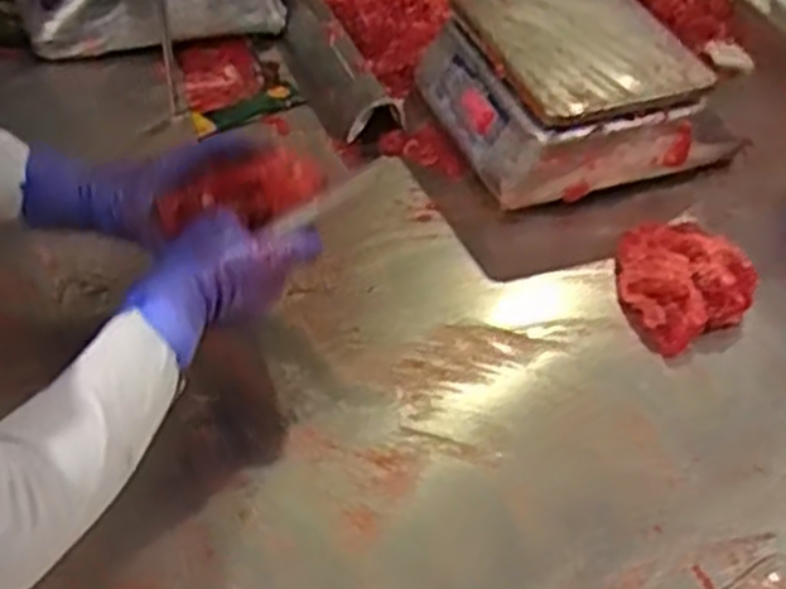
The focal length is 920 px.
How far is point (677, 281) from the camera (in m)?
0.805
